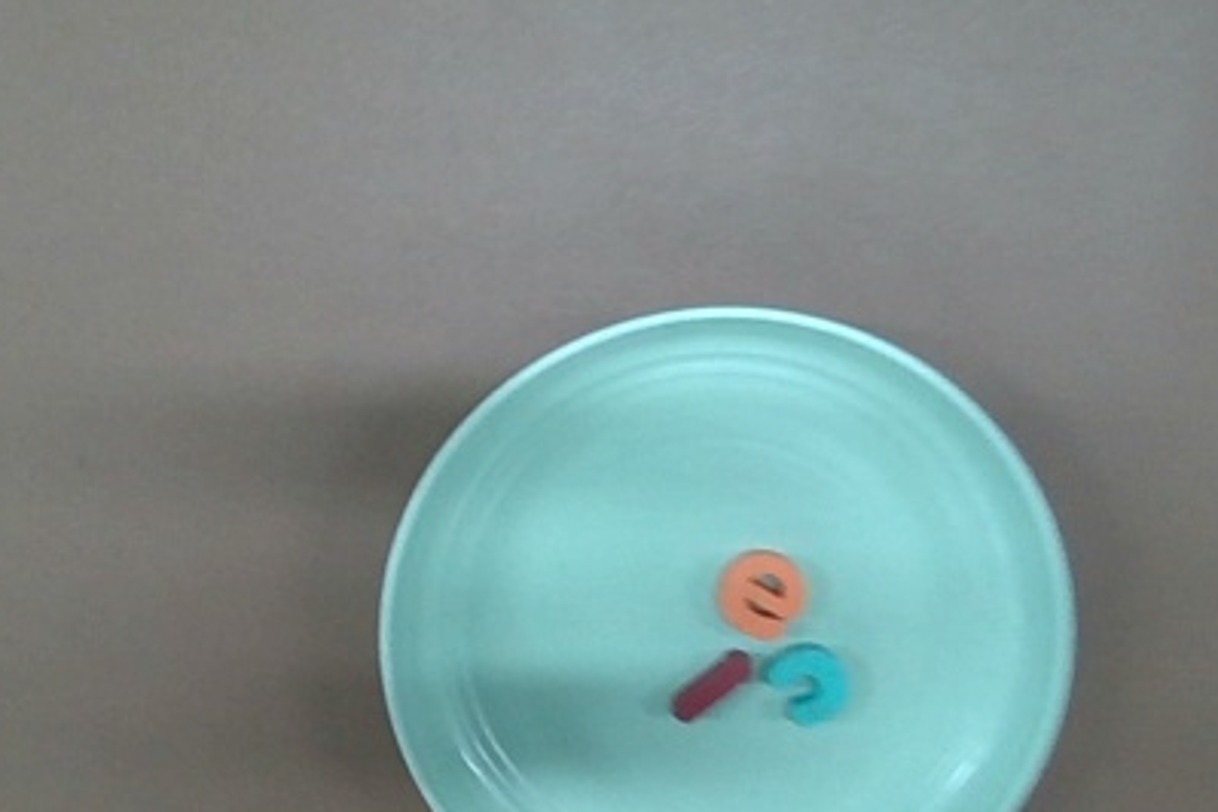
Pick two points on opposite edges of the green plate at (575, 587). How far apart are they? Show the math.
True size ~ 19.8 cm
Edges: (380, 634), (1076, 634)
Apparent size = 1076 - 380 = 696 px
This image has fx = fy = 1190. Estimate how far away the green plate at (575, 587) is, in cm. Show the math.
Depth = focal length * true size / apparent size = 1190 * 19.8 / 696 = 33.9 cm
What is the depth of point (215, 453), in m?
0.362
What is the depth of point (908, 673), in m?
0.359
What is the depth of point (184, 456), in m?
0.362
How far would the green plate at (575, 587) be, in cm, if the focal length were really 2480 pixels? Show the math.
Depth = focal length * true size / apparent size = 2480 * 19.8 / 696 = 70.6 cm
